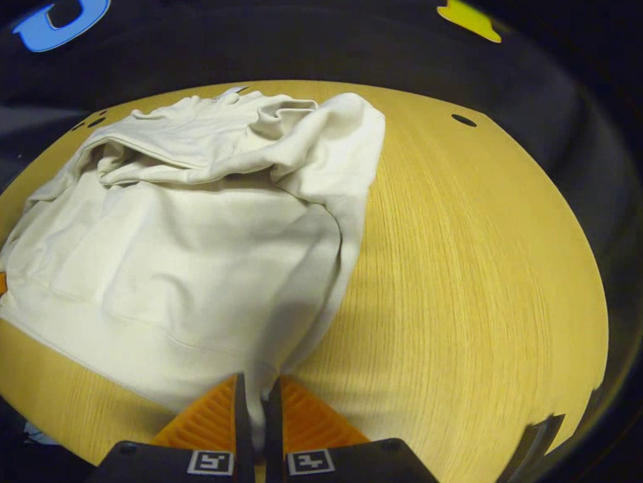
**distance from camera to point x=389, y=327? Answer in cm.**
16.9 centimeters

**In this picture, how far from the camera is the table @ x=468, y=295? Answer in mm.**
192 millimeters

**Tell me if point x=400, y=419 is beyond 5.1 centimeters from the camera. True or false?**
true

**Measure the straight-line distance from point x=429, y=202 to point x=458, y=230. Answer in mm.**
44 millimeters

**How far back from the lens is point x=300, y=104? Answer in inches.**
9.7 inches

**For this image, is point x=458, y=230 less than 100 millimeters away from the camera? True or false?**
false

